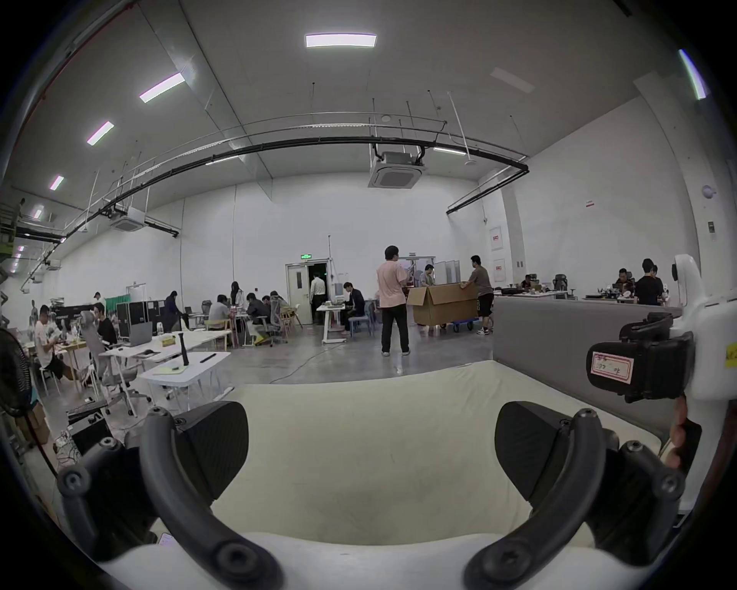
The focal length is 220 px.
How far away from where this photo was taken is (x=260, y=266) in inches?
269.75

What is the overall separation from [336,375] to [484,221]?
840.2cm

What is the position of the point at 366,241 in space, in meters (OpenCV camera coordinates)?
(-0.081, -1.867, 7.325)

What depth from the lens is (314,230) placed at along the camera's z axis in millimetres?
7067

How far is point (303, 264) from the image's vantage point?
7099 mm

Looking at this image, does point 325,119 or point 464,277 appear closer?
point 325,119

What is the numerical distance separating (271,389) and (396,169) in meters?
4.05

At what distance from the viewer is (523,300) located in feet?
3.93

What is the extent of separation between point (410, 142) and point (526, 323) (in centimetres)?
358.2

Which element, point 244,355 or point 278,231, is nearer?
point 244,355

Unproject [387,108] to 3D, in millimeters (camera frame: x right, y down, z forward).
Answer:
(445, -4360, 3863)

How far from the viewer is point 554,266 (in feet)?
17.60

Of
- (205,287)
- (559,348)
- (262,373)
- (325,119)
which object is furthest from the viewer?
(205,287)

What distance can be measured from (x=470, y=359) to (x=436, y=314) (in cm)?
157.9

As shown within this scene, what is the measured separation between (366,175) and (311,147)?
244.3 cm

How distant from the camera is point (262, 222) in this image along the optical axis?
6.79 metres

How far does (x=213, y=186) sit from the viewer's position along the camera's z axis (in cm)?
611.9

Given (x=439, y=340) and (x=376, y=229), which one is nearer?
(x=439, y=340)

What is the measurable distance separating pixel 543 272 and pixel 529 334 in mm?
6917

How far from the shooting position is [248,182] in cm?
661.3

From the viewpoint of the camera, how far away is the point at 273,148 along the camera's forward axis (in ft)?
9.89

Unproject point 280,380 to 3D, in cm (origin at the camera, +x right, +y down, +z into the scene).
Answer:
(-118.1, 113.0, 262.1)

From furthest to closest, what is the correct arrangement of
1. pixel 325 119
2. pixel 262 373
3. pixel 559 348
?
pixel 325 119 → pixel 262 373 → pixel 559 348
